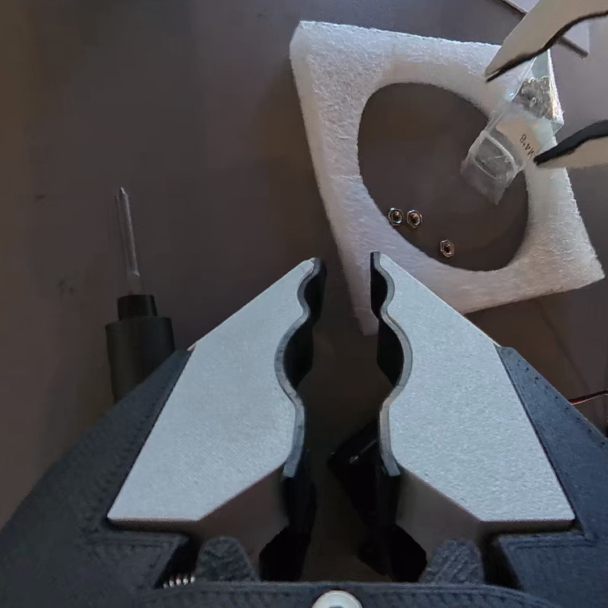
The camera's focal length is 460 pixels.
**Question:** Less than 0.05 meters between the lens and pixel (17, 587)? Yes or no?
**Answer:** No.

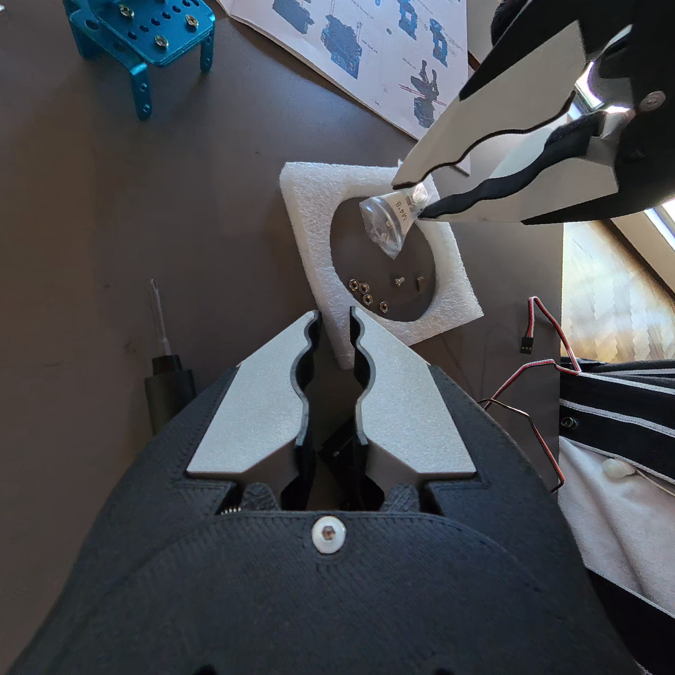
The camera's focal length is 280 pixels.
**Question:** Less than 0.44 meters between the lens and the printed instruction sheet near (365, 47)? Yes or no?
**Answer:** Yes.

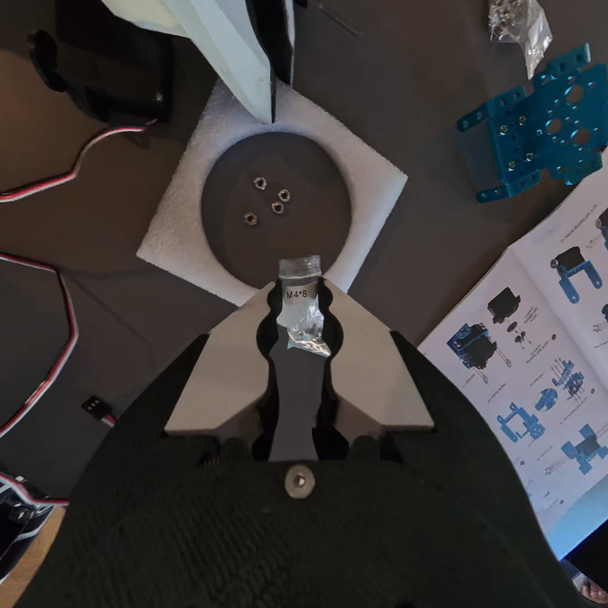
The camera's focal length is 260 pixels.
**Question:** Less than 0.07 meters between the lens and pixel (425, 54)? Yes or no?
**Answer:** No.

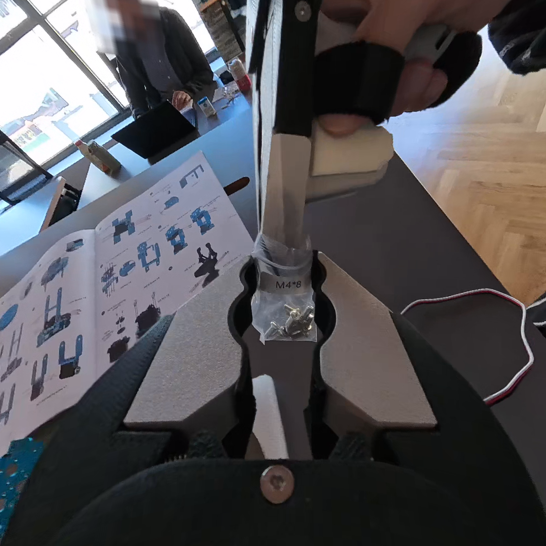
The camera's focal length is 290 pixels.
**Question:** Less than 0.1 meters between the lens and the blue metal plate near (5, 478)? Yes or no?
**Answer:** No.

